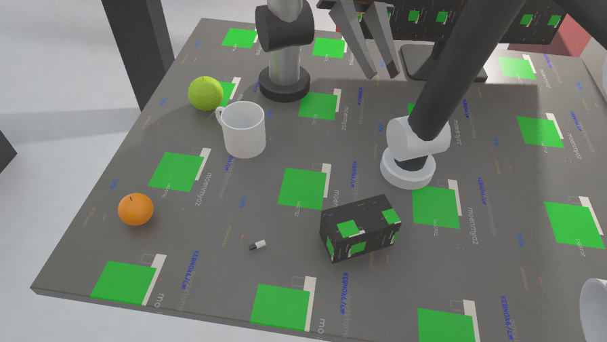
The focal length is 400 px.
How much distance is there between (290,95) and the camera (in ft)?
3.19

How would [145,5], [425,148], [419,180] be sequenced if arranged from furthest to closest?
[145,5]
[419,180]
[425,148]

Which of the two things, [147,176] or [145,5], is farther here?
[145,5]

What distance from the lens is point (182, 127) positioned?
0.92 metres

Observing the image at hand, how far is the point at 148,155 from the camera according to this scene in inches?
33.89

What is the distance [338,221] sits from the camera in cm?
67.3

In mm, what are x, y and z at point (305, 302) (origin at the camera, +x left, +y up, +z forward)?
(-3, -217, 656)

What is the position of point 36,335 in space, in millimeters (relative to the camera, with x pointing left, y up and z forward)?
(960, -590, 1425)

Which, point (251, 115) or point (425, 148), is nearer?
point (425, 148)

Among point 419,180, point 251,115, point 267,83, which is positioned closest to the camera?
point 419,180

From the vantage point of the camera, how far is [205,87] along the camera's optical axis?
90.8 cm

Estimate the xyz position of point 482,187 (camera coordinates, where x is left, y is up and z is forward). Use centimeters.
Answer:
(-37.4, -3.5, 83.1)

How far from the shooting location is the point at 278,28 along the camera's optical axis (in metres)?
0.85

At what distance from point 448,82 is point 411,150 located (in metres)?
0.16

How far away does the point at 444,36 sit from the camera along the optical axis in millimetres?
1060

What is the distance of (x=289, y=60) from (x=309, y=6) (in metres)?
0.12

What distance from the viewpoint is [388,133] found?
0.79m

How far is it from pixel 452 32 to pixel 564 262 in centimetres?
47.2

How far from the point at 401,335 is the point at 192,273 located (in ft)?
1.18

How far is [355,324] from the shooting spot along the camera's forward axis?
2.080 ft

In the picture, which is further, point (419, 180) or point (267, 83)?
point (267, 83)

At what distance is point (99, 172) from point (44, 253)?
1.490ft

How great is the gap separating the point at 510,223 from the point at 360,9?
50.2 cm
